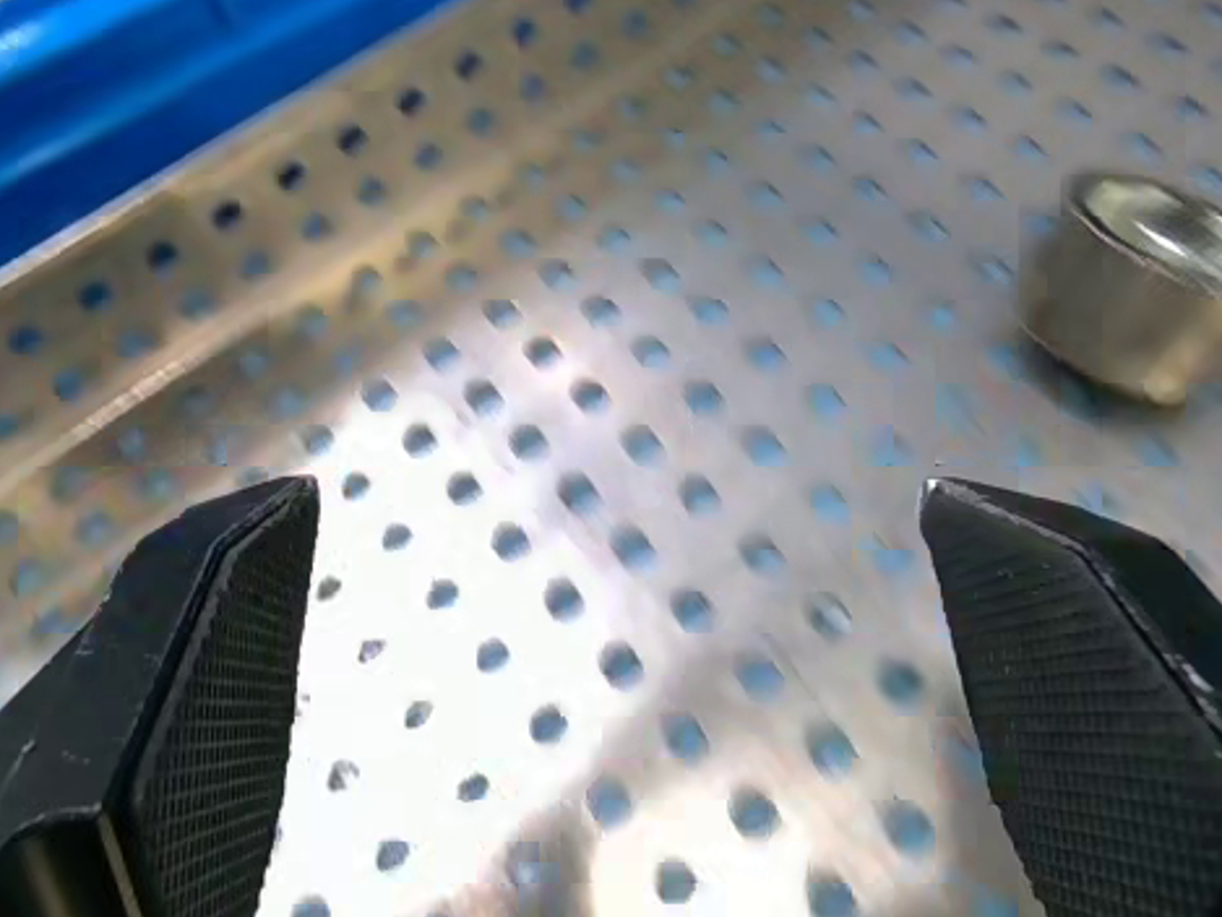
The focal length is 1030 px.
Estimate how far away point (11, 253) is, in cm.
21.0
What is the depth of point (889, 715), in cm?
14.6
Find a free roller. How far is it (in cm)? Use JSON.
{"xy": [1150, 282], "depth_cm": 14.8}
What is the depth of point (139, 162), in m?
0.211
